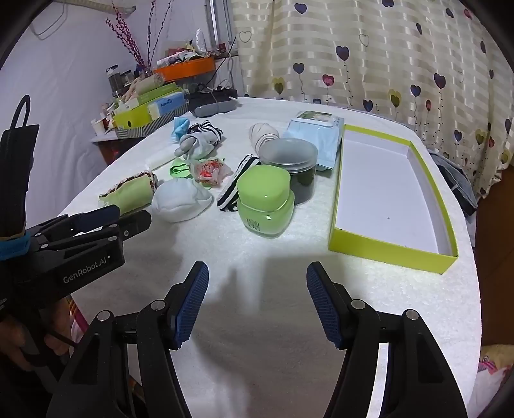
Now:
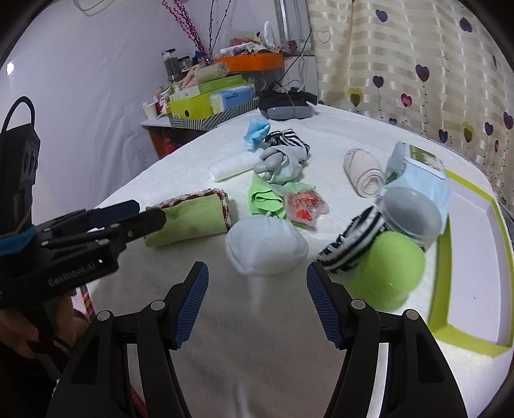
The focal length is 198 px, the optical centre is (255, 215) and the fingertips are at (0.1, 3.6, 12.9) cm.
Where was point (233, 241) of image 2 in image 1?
[154, 200]
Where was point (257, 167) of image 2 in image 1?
[177, 151]
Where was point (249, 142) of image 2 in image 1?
[173, 136]
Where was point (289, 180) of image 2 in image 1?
[202, 157]
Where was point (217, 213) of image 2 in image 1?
[147, 187]
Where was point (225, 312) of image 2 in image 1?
[153, 251]
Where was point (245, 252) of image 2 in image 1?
[161, 202]
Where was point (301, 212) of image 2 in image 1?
[203, 172]
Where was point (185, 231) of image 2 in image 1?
[126, 206]
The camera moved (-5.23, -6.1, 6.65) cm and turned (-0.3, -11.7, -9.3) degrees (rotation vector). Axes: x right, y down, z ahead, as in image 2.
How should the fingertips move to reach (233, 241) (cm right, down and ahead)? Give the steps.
Same point in image 1: (154, 200)
Lens distortion: too large to triangulate
Estimated depth ~ 17.8 cm
Right of the camera = (x - centre x) * depth / focal length = (233 - 255) * 17.8 / 198 = -2.0 cm
Down from the camera = (y - centre y) * depth / focal length = (241 - 215) * 17.8 / 198 = 2.3 cm
From the fingertips = (right, down, depth) - fingertips = (-2.0, 2.3, 17.8) - (0.1, 3.6, 12.9) = (-2.1, -1.3, 4.9) cm
Between the fingers? no
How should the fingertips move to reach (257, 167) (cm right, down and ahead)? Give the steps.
Same point in image 1: (177, 151)
Lens distortion: too large to triangulate
Estimated depth ~ 25.7 cm
Right of the camera ~ 0.3 cm
Down from the camera ~ -6.4 cm
From the fingertips = (right, down, depth) - fingertips = (0.3, -6.4, 25.7) - (0.1, 3.6, 12.9) = (0.2, -10.0, 12.8) cm
Between the fingers? no
